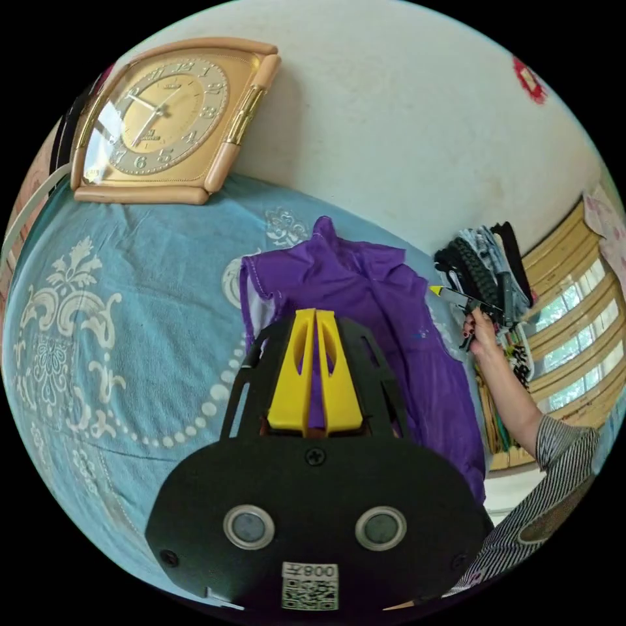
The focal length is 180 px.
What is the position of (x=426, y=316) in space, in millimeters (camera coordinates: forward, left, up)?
(440, -298, 4)

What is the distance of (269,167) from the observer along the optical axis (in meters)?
0.379

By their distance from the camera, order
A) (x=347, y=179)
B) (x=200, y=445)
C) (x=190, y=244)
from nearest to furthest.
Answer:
(x=200, y=445) < (x=190, y=244) < (x=347, y=179)

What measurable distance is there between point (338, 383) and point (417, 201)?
2.436 ft

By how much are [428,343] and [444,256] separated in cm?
59.9

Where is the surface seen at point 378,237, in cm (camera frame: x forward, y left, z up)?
(54.9, -20.8, 26.3)

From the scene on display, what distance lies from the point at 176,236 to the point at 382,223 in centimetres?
65.5

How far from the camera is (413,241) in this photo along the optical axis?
0.718 meters

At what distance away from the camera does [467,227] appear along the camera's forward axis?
2.146 feet

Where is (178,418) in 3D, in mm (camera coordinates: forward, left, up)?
(146, 146, -107)

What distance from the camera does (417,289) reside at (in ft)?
1.531

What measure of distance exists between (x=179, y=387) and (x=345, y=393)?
0.624ft

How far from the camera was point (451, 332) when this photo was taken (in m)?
0.558

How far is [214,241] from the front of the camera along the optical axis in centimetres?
26.1

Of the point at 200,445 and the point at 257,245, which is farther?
the point at 257,245

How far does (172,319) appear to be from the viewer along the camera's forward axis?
0.611ft

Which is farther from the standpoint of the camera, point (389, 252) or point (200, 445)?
point (389, 252)

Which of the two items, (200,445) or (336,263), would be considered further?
(336,263)

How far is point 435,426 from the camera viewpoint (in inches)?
11.56

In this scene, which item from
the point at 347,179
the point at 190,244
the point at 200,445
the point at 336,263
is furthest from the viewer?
the point at 347,179

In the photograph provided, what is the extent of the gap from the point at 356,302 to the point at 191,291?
0.889ft

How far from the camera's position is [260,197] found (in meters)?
0.361

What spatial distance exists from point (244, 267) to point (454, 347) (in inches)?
26.52
